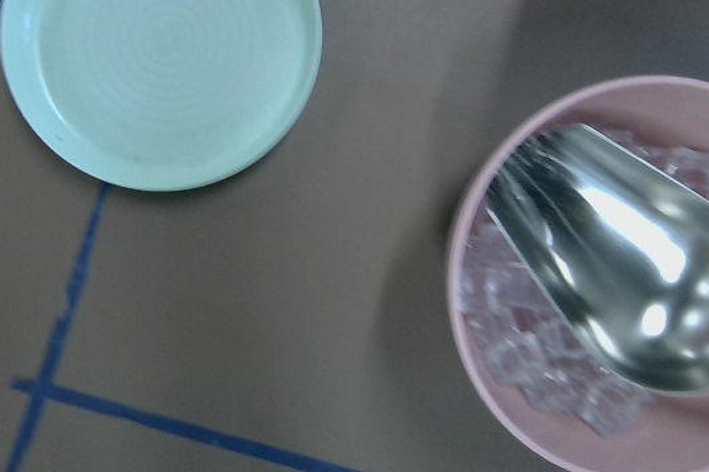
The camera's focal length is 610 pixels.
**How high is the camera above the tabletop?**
0.384 metres

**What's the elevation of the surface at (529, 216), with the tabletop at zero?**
0.073 metres

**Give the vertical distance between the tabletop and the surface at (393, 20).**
0.000 metres

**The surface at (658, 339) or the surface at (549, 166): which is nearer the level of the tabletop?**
The surface at (549, 166)

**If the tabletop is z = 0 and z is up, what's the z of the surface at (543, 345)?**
0.049 metres

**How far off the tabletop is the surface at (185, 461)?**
0.000 metres

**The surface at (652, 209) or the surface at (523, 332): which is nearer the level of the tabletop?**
The surface at (523, 332)

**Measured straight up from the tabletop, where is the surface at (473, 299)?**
0.049 metres

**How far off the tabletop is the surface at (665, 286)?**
0.091 metres

